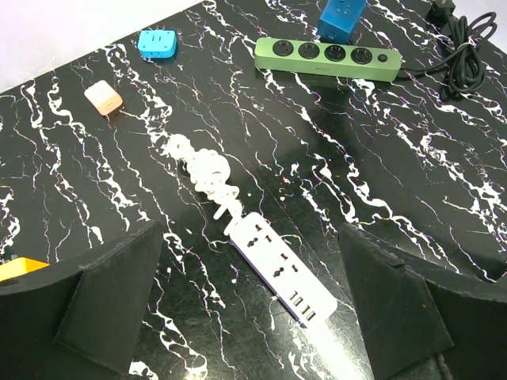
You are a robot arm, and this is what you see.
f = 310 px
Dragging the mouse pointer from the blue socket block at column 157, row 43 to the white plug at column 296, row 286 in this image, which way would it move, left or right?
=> right
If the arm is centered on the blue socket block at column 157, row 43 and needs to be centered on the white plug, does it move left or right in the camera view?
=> right
